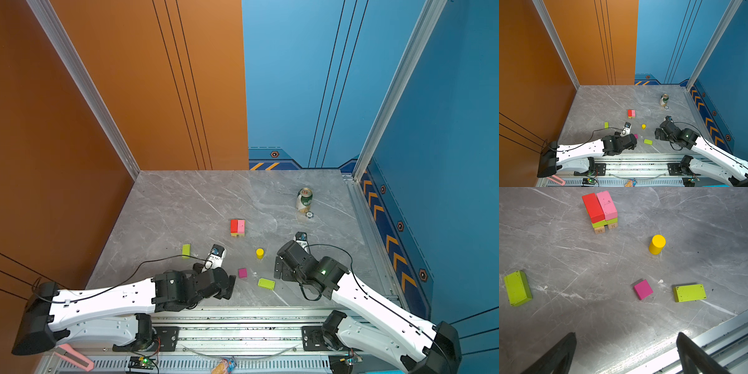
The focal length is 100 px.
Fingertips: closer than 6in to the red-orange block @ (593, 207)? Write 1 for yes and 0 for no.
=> 0
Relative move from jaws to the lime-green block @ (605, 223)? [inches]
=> 1.8in to the left, 3.4in up and 8.4in forward
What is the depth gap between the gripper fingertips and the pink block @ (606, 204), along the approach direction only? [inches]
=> 8.3in
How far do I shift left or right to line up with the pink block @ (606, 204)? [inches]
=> 1.5in to the left
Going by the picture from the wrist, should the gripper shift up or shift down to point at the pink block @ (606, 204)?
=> Up
